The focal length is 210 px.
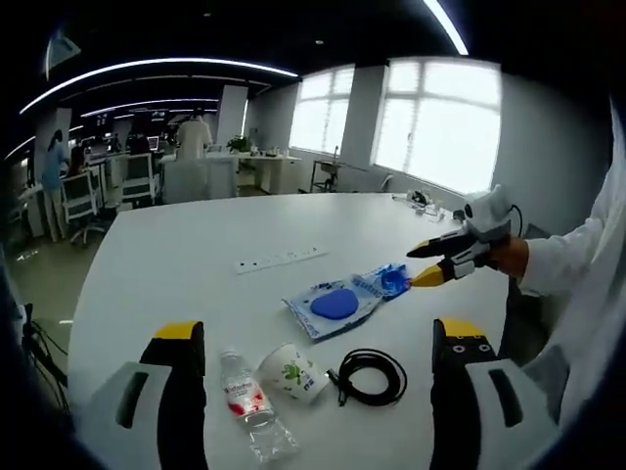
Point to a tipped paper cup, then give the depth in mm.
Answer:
(293, 372), 215 mm

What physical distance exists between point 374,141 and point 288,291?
9.448ft

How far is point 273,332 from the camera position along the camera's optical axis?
0.333 m

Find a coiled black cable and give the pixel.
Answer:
(372, 377)

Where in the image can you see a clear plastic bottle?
(252, 406)

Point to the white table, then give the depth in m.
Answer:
(176,255), 0.472 m

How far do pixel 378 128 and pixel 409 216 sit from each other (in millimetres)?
2089

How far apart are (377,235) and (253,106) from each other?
6.940 metres

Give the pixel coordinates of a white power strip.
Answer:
[279, 260]

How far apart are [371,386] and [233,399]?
208 millimetres

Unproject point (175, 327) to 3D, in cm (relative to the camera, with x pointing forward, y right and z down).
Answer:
(8.2, -7.6, 5.0)

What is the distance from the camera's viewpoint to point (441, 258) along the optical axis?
0.713 m

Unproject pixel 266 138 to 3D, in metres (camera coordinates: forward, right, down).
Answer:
(5.275, -1.476, -2.668)

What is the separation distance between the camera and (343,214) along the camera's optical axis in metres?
0.991

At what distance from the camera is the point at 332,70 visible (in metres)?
3.146

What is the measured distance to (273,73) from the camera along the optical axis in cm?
390.0

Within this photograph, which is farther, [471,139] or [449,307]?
[471,139]

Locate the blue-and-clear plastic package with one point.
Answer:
(337, 302)

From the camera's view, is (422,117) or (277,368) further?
(422,117)

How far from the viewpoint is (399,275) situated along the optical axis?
0.536 m

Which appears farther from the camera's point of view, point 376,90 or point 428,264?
point 376,90

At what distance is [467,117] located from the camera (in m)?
1.651

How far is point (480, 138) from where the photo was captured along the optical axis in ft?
5.211
